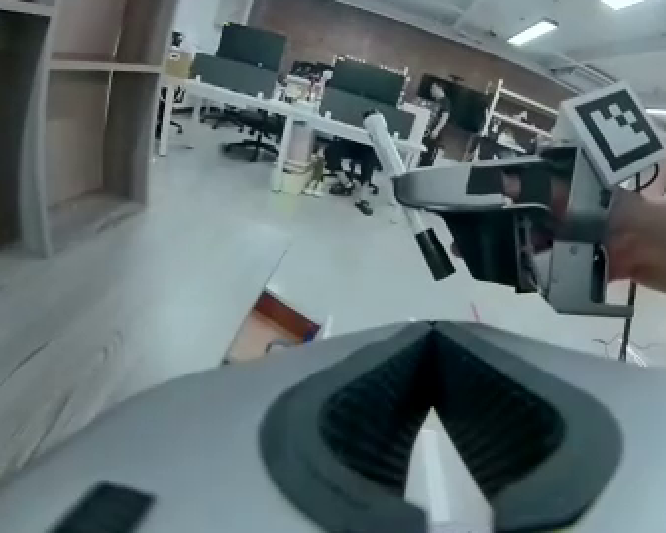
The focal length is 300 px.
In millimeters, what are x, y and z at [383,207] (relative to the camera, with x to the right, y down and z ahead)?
(493, -587, 2975)

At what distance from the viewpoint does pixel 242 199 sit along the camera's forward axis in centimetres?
235.1

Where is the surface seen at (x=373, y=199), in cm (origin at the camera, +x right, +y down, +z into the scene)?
(41.2, -70.3, 313.3)

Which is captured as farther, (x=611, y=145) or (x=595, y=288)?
(x=595, y=288)

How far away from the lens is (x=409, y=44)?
11.581 ft

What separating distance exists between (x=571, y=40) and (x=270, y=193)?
4.375 m

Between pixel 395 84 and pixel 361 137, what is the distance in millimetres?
493

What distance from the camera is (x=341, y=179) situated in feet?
9.582

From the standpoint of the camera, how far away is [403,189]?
7.81 inches

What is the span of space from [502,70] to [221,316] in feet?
16.417

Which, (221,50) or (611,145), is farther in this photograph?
(221,50)

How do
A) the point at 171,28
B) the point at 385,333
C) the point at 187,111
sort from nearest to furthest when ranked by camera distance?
the point at 385,333 → the point at 171,28 → the point at 187,111

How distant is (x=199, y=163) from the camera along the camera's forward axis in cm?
267.1

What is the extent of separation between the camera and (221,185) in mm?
2440

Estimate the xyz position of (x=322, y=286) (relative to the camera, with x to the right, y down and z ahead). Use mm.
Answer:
(-60, 110, 1740)

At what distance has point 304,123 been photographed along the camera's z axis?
231.0 cm

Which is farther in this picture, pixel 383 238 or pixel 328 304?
pixel 383 238

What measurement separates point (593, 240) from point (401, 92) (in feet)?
7.366

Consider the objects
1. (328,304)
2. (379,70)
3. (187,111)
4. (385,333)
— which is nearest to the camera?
(385,333)

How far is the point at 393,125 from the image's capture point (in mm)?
2087

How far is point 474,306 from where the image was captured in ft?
6.031

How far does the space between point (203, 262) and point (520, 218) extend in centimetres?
47.7

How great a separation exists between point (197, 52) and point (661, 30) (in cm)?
465.5
